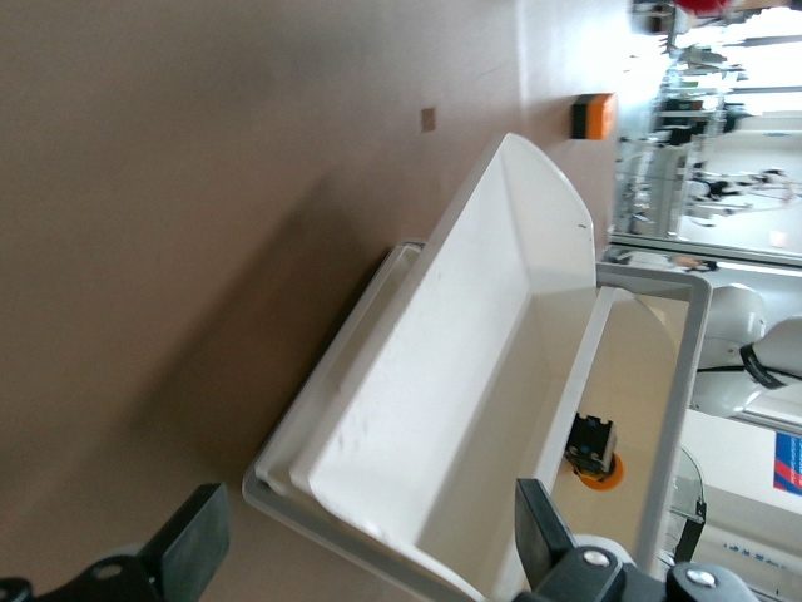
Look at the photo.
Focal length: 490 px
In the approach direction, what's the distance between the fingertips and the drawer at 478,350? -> That'd be 208 mm.
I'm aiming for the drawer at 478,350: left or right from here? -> Going by the photo, right.
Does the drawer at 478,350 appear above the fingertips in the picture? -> Yes.
